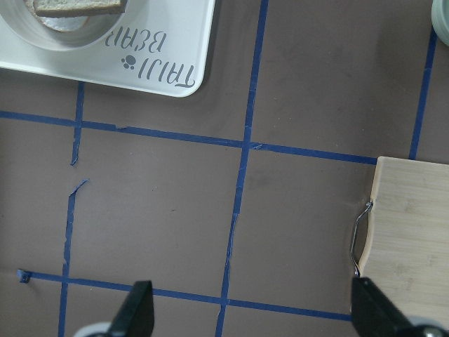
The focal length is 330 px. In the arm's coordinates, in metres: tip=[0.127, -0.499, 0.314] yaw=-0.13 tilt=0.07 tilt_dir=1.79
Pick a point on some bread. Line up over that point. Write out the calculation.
Bread: at (52, 10)
Spot straight below the gripper: (240, 199)
Error right in the image ≈ -0.229 m
Error up in the image ≈ 0.248 m
Image right, in the arm's axes = (cos(yaw), sin(yaw)) = (cos(-0.13), sin(-0.13)) = (0.992, -0.130)
Image up, in the arm's axes = (-sin(yaw), cos(yaw)) = (0.130, 0.992)
Move = error right * image right + error up * image up = -0.229 * (0.992, -0.130) + 0.248 * (0.130, 0.992) = (-0.195, 0.276) m
Goal = tip + move = (0.127, -0.499) + (-0.195, 0.276) = (-0.068, -0.223) m
Length of the move = sqrt((-0.195)^2 + 0.276^2) = 0.338 m
Lined up before moving (within 0.02 m)? 0.338 >= 0.02, so no
